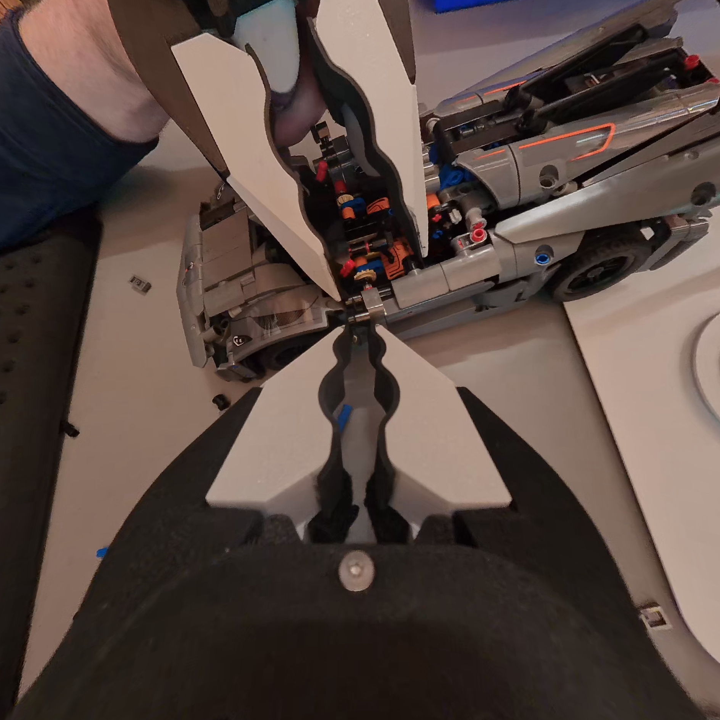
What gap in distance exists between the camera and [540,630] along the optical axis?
1.72 inches

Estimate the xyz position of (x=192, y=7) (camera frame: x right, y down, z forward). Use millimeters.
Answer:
(-58, -122, 105)

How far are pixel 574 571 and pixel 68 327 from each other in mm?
306

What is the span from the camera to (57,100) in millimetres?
183

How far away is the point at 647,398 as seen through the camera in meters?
0.15

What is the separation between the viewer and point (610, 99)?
12.6 cm

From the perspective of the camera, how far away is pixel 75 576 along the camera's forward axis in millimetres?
178

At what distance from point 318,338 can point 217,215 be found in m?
0.10

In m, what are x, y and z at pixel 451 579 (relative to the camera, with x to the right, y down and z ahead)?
(0.014, 0.034, 0.049)

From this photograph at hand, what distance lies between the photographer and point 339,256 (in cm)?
16.5

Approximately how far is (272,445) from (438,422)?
0.04 meters

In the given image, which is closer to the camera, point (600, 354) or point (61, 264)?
point (600, 354)

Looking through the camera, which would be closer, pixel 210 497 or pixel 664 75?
pixel 210 497

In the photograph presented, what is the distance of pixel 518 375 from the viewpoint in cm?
17.2

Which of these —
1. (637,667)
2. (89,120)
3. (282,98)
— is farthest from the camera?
(89,120)

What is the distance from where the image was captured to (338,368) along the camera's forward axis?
0.341ft

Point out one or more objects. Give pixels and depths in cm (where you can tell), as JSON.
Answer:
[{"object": "black perforated mat", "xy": [33, 328], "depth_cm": 21.2}, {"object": "small black connector", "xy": [220, 402]}]

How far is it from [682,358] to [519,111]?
0.478ft
